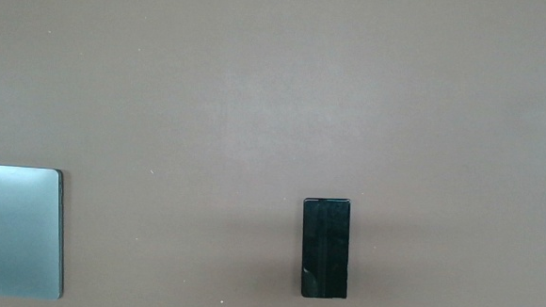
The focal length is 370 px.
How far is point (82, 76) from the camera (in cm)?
55.4
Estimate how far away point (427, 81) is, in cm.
54.0
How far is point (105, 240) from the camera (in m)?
0.58
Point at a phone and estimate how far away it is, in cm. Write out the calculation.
Pixel: (325, 247)
Endpoints: (323, 298), (327, 199)
Span in the image = sqrt((327 - 323)**2 + (298 - 199)**2) = 99 px
True span ~ 15.4 cm
Distance = focal length * true span / span in the image = 370 * 15.4 / 99 = 57.6 cm
